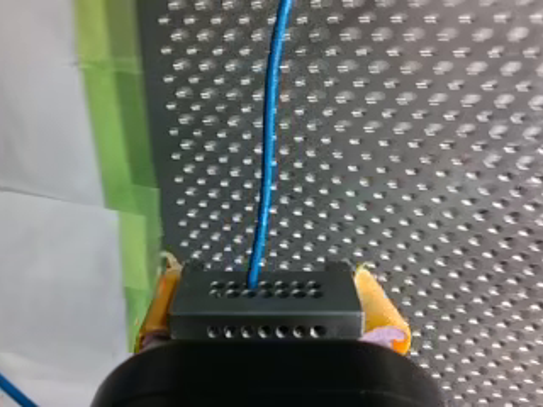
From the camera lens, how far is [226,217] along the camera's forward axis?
418 mm

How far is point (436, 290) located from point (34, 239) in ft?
1.216

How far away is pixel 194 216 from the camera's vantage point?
1.399 feet

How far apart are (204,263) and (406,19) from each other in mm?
249

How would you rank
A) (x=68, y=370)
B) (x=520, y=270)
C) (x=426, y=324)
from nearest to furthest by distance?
(x=520, y=270), (x=426, y=324), (x=68, y=370)

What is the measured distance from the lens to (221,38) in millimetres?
358

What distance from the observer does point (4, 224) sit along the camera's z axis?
0.492m

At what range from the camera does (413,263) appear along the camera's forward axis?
39.3 centimetres

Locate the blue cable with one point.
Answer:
(268,153)

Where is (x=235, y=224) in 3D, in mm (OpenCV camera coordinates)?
(-30, 17, 418)

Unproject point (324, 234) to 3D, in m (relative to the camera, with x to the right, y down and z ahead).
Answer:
(0.042, 0.025, 0.405)

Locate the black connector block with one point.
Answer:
(265, 323)

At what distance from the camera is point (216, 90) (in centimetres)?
37.5

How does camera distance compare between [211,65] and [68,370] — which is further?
[68,370]

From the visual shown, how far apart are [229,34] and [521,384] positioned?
0.356 metres

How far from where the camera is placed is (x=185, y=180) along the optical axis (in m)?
0.413

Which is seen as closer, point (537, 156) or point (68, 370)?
point (537, 156)

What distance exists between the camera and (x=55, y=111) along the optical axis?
1.372 ft

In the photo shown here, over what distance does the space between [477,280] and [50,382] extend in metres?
0.479
